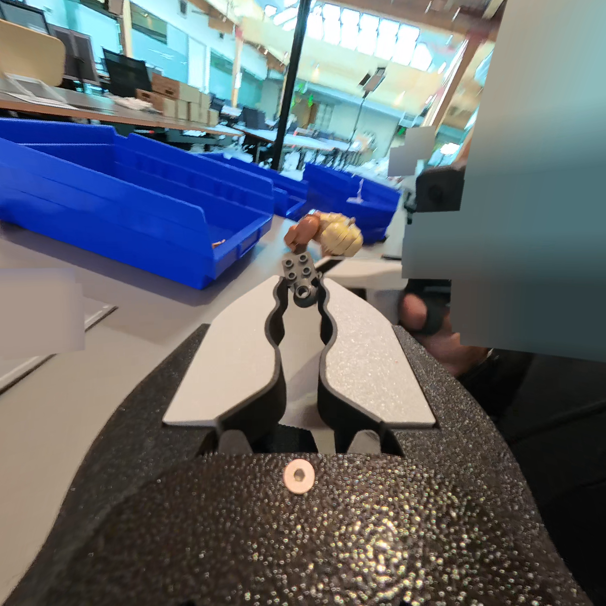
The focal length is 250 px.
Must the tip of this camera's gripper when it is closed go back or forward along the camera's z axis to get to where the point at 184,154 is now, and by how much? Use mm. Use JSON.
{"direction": "forward", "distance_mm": 270}

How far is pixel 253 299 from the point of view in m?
0.107

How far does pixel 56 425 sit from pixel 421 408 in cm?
21.0

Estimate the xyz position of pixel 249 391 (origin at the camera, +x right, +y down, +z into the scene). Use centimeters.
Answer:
(-1.5, 2.4, 6.9)

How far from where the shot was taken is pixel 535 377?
0.189 m

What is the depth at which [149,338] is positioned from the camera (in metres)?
0.226

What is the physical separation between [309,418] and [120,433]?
16.6cm

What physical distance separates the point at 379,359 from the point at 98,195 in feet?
1.007

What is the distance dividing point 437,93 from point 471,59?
0.652 m

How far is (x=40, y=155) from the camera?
0.236 metres

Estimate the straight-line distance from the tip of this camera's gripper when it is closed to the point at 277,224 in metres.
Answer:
0.441

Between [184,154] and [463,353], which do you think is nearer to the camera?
[463,353]

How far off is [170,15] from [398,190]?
23.992ft

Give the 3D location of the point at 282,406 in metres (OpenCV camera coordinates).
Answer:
(-0.006, 0.031, 0.077)

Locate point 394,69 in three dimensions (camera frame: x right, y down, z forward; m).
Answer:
(1.770, -4.536, 4.941)

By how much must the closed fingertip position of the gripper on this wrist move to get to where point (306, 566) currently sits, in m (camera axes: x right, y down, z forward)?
(0.001, 0.052, -0.104)

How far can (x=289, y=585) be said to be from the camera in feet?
0.122

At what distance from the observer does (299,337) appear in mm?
279

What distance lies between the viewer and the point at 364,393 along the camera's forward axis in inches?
2.72

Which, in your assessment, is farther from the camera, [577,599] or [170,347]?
[170,347]

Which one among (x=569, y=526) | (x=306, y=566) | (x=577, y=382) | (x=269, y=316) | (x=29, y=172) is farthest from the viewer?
(x=29, y=172)

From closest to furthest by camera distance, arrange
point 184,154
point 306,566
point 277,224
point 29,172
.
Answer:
point 306,566 < point 29,172 < point 184,154 < point 277,224

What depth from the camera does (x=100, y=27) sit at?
4.426m

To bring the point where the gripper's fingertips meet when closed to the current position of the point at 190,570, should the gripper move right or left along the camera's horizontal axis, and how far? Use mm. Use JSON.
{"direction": "left", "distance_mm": 16}

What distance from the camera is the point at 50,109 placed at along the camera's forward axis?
4.069ft

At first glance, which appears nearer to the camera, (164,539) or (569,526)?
(164,539)

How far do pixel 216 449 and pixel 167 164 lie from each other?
1.603 ft
